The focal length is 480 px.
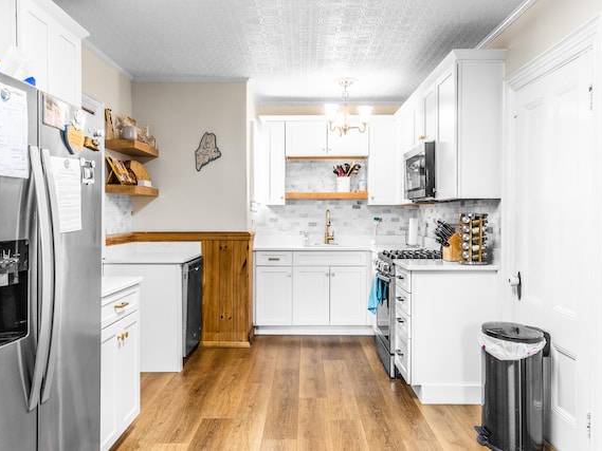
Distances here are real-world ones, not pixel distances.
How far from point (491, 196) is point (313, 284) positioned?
2.20 metres

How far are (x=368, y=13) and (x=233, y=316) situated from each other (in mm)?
2850

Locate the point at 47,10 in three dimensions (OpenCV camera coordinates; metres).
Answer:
(-1.23, -1.05, 2.31)

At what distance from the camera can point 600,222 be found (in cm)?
209

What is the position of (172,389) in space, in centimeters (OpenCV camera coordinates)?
(-90, 116, 336)

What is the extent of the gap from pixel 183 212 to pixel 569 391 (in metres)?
3.42

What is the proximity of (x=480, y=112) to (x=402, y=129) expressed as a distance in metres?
1.57

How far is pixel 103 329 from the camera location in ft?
7.32

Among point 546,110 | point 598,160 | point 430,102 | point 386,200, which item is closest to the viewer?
point 598,160

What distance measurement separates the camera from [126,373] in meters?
2.55

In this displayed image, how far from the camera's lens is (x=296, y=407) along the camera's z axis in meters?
3.07

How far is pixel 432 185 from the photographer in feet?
11.5

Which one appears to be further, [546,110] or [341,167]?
[341,167]

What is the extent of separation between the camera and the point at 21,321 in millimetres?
1566

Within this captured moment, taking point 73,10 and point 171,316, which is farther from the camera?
point 171,316

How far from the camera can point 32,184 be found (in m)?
1.58

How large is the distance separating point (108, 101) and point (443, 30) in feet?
8.79

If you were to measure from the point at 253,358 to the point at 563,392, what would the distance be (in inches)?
96.1

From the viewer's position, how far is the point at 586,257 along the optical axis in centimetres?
224

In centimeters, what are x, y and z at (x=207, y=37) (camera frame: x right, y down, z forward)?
(-67, -135, 342)

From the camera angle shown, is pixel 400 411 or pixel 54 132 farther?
pixel 400 411

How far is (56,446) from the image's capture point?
1796 mm

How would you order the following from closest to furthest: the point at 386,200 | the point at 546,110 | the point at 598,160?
the point at 598,160
the point at 546,110
the point at 386,200
